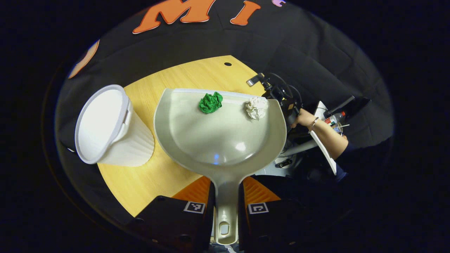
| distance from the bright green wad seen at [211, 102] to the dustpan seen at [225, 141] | 2.5 inches |
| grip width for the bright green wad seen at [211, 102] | 1.5 inches |
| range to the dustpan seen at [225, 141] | 6.1 inches |
